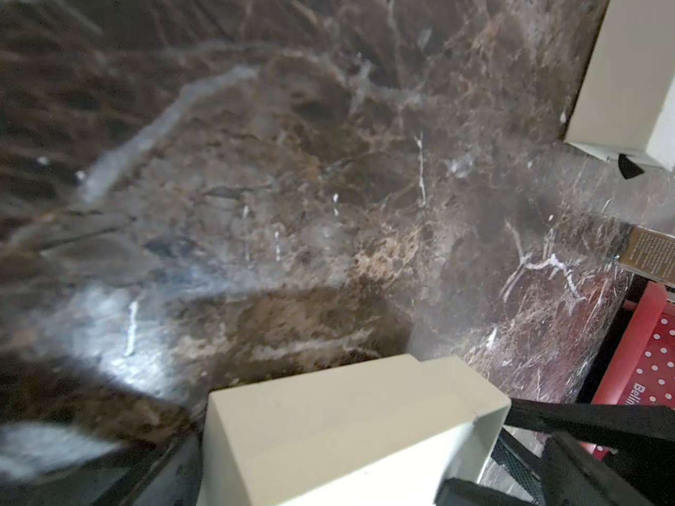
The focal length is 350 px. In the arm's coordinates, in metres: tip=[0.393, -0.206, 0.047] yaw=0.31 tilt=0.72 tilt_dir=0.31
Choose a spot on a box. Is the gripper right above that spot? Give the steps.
Box: pixel (332, 456)
Going straight down, the gripper lands at: (368, 452)
Gap right in the image ~ -0.010 m
Gap up in the image ~ 0.007 m
Image right, in the arm's axes = (cos(yaw), sin(yaw)) = (cos(0.31), sin(0.31)) = (0.952, 0.305)
Image up, in the arm's axes = (-sin(yaw), cos(yaw)) = (-0.305, 0.952)
Move = gap right * image right + gap up * image up = -0.010 * (0.952, 0.305) + 0.007 * (-0.305, 0.952) = (-0.012, 0.004) m
New position = tip + move = (0.393, -0.206) + (-0.012, 0.004) = (0.381, -0.202) m
Distance to move = sqrt((-0.012)**2 + 0.004**2) = 0.013 m
Lined up (within 0.02 m)? 0.013 < 0.02, so yes
